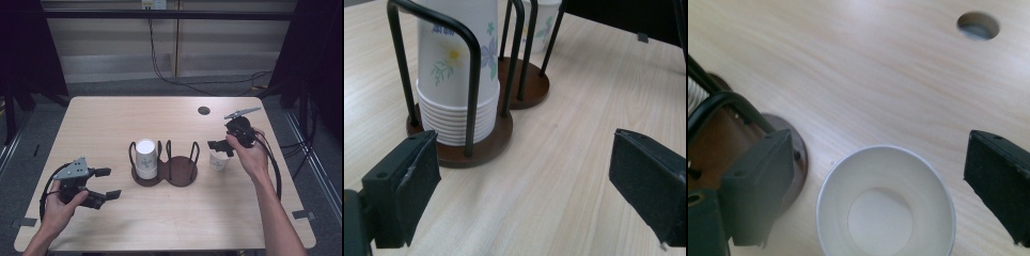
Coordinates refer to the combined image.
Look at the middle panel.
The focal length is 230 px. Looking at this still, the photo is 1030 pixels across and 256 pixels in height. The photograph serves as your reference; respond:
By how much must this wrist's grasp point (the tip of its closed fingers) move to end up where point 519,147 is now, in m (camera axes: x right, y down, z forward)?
(0.001, 0.013, 0.123)

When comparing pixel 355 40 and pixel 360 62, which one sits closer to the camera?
pixel 360 62

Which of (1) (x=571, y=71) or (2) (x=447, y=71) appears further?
(1) (x=571, y=71)

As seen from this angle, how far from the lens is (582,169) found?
229 millimetres

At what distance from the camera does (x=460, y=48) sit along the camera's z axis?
0.492 ft

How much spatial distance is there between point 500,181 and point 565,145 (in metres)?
0.084

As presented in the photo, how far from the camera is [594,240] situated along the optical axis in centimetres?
18.1

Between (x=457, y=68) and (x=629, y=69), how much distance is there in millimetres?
334

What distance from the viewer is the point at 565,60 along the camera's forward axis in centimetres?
38.5

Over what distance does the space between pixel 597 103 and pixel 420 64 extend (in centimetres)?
22.9

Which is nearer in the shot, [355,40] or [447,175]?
[447,175]

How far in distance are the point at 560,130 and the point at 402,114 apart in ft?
0.571

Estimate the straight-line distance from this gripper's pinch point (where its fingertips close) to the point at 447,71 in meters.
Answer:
0.083

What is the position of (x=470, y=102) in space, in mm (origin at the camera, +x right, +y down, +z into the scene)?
(-30, -18, 155)

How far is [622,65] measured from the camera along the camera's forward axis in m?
0.402

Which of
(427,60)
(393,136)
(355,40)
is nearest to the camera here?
(427,60)

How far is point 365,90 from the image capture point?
0.261 metres

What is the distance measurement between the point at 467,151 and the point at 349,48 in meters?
0.267

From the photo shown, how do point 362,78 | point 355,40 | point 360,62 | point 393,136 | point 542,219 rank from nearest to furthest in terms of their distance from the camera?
point 542,219 → point 393,136 → point 362,78 → point 360,62 → point 355,40

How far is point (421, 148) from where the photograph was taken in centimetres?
8.2

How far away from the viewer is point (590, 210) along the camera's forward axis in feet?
0.652

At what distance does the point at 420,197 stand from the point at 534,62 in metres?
0.322

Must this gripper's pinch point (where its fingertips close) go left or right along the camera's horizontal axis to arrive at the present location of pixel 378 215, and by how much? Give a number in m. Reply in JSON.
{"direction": "left", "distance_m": 0.042}

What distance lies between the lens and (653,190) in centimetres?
7.5

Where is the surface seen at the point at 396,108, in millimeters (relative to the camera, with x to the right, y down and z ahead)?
(-131, -22, 248)

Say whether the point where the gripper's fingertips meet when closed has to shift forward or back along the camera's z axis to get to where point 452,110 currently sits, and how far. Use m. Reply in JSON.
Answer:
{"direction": "forward", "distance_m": 0.064}

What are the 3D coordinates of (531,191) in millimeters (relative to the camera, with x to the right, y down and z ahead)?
(14, 55, 203)
